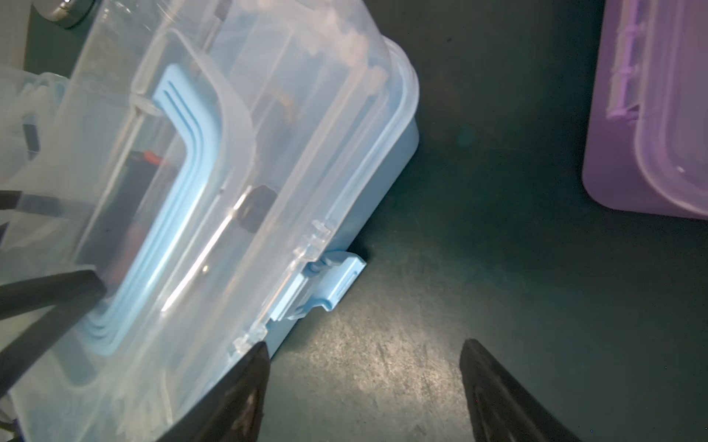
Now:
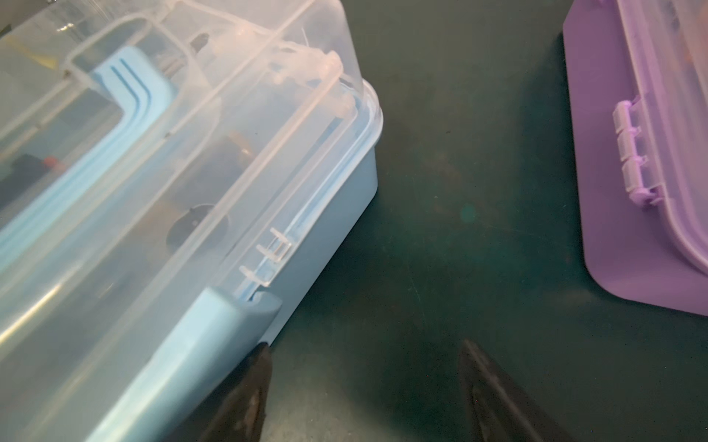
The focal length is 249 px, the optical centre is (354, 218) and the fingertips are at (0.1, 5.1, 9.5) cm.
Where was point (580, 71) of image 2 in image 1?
out of view
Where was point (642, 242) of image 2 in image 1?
[625, 163]
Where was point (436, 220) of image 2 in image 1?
[432, 149]
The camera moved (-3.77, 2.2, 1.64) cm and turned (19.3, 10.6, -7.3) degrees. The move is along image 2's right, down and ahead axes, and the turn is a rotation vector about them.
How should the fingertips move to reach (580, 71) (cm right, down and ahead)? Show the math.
In image 1: out of view, so can't triangulate
Depth by eye ≈ 19.6 cm
Right of the camera ≈ 17.9 cm
Down from the camera ≈ -10.9 cm
Offset = (right, down, depth) - fingertips = (17.9, -10.9, 19.6) - (0.1, 5.1, 9.5) = (17.8, -16.0, 10.1) cm
If I closed now, would that point be between the fingertips? no
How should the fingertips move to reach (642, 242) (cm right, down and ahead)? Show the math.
In image 1: (625, 163)
Lens distortion: small
Corrected for the turn = (625, 163) rotated by (-19.3, -10.6, 7.3) degrees = (541, 277)
Shift in x = 541 - 642 = -101 px
Pixels from centre = 541 - 354 = 187 px
Depth = (focal length * move right - pixels from centre * move ahead) / shift = (249 * (-3.77) - 187 * 1.64) / (-101) = (-938.73 - 306.68) / (-101) = -1245.41 / (-101) = 12.3 cm
Right of the camera = (x - centre x) * depth / focal length = (642 - 354) * 12.3 / 249 = 14.2 cm
Down from the camera = (y - centre y) * depth / focal length = (242 - 218) * 12.3 / 249 = 1.2 cm
Offset = (right, down, depth) - fingertips = (14.2, 1.2, 12.3) - (0.1, 5.1, 9.5) = (14.1, -3.9, 2.8) cm
If I closed now, would that point be between the fingertips? no
